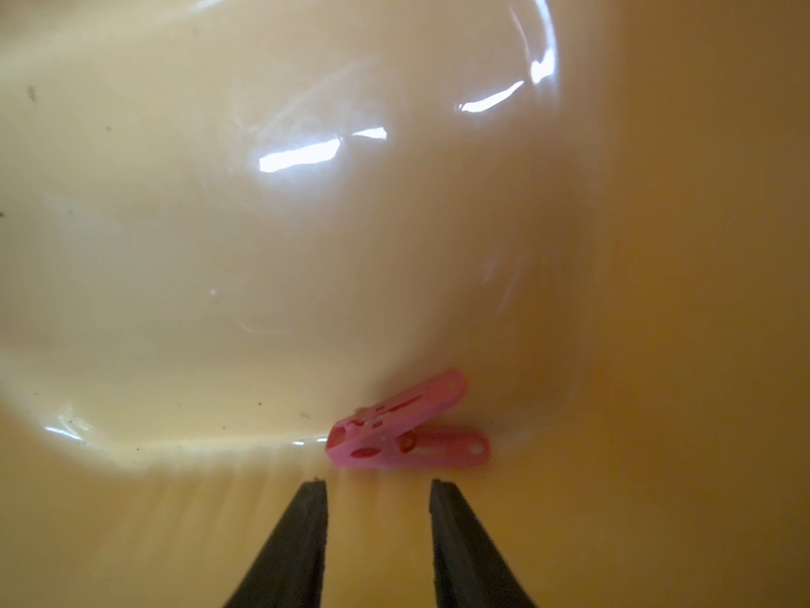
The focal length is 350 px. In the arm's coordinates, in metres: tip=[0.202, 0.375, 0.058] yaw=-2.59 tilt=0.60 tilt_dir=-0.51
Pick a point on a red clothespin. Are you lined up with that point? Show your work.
Red clothespin: at (386, 436)
Where the gripper would land, going straight down: (407, 461)
Offset right in the picture ≈ -0.006 m
Offset up in the picture ≈ 0.009 m
Picture right, in the arm's axes = (cos(yaw), sin(yaw)) = (cos(-2.59), sin(-2.59)) = (-0.852, -0.524)
Picture up, in the arm's axes = (-sin(yaw), cos(yaw)) = (0.524, -0.852)
Move = offset right · picture right + offset up · picture up = -0.006 · (-0.852, -0.524) + 0.009 · (0.524, -0.852) = (0.010, -0.005) m
Goal = tip + move = (0.202, 0.375) + (0.010, -0.005) = (0.212, 0.370) m
Length of the move = √(0.010² + (-0.005)²) = 0.011 m
Lined up (within 0.02 m)? 0.011 < 0.02, so yes
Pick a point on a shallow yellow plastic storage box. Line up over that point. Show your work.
Shallow yellow plastic storage box: at (226, 213)
Where the gripper would land, going straight down: (407, 461)
Offset right in the picture ≈ -0.048 m
Offset up in the picture ≈ 0.078 m
Picture right, in the arm's axes = (cos(yaw), sin(yaw)) = (cos(-2.59), sin(-2.59)) = (-0.852, -0.524)
Picture up, in the arm's axes = (-sin(yaw), cos(yaw)) = (0.524, -0.852)
Move = offset right · picture right + offset up · picture up = -0.048 · (-0.852, -0.524) + 0.078 · (0.524, -0.852) = (0.082, -0.041) m
Goal = tip + move = (0.202, 0.375) + (0.082, -0.041) = (0.284, 0.334) m
Length of the move = √(0.082² + (-0.041)²) = 0.092 m
Lined up before the move (within 0.02 m)? 0.092 ≥ 0.02, so no
